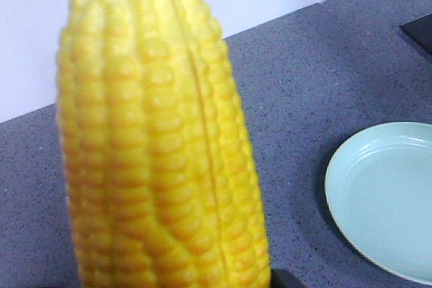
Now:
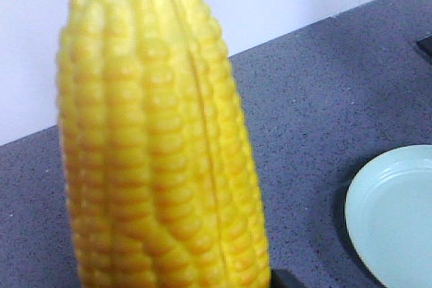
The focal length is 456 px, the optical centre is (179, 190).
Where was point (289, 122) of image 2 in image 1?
[275, 102]
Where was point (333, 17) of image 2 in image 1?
[320, 2]
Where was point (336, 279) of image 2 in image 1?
[315, 248]
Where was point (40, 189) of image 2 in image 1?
[33, 166]
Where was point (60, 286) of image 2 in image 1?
[52, 256]
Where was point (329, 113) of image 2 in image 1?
[313, 93]
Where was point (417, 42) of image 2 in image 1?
[401, 27]
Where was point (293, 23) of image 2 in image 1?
[281, 8]
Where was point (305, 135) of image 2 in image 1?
[289, 114]
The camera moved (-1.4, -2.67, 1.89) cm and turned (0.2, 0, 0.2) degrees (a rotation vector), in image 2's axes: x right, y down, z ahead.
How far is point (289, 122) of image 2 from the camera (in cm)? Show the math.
Same point in image 1: (275, 102)
Lens distortion: small
Corrected for the turn = (275, 102) rotated by (-0.2, 0, -0.2) degrees = (275, 103)
Shift in y = 103 - 122 = -19 px
Pixels from centre = 103 - 190 = -87 px
Depth = (focal length × move down - pixels from centre × move ahead) / shift = (456 × (-2.67) - (-87) × 1.89) / (-19) = (-1217.52 - (-164.43)) / (-19) = -1053.09 / (-19) = 55.4 cm
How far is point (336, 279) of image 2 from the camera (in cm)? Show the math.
Same point in image 1: (315, 248)
Lens distortion: small
Corrected for the turn = (315, 248) rotated by (-0.2, 0, -0.2) degrees = (315, 249)
Shift in y = 249 - 279 = -30 px
Pixels from centre = 249 - 190 = 59 px
Depth = (focal length × move down - pixels from centre × move ahead) / shift = (456 × (-2.67) - 59 × 1.89) / (-30) = (-1217.52 - 111.51) / (-30) = -1329.03 / (-30) = 44.3 cm
